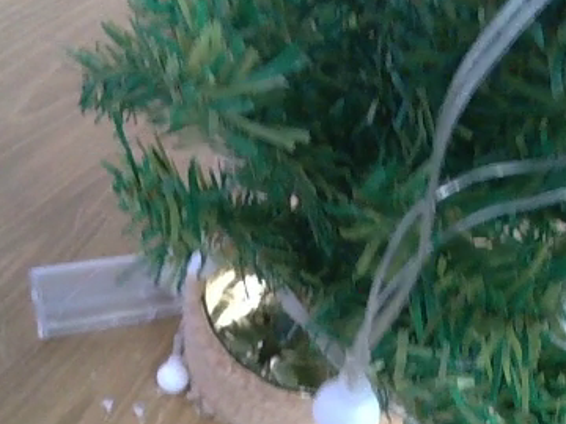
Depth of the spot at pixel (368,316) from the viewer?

I'd say 0.13 meters.

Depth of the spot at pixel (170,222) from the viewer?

I'd say 0.14 meters.

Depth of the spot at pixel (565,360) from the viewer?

I'd say 0.15 meters.

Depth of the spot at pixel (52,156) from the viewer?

I'd say 0.37 meters.

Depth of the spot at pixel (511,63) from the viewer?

I'd say 0.13 meters.

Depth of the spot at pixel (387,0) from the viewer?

I'd say 0.17 meters.

